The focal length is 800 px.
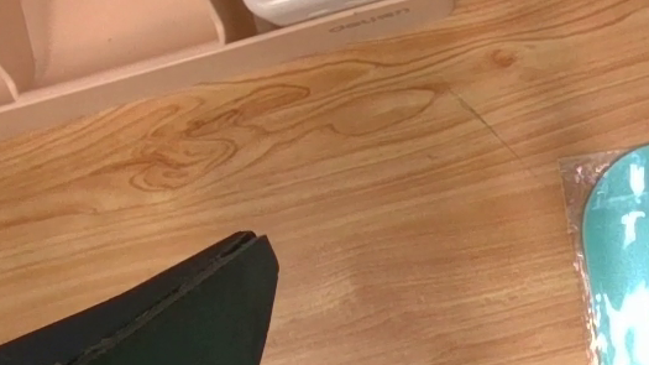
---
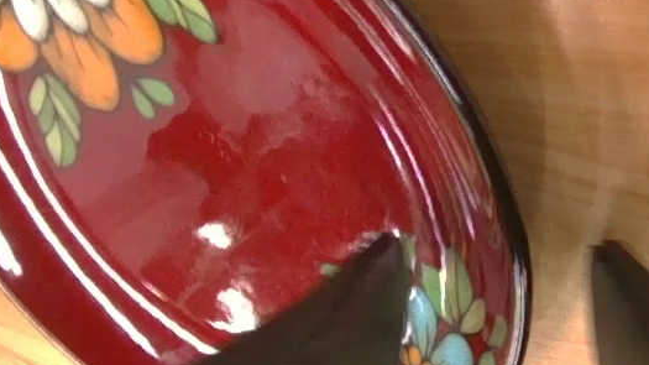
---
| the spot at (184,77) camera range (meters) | 0.17 |
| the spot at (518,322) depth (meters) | 0.14 |
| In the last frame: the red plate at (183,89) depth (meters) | 0.17 |
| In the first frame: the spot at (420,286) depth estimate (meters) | 0.32 |
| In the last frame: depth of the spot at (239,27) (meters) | 0.15 |
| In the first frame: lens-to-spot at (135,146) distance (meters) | 0.35 |
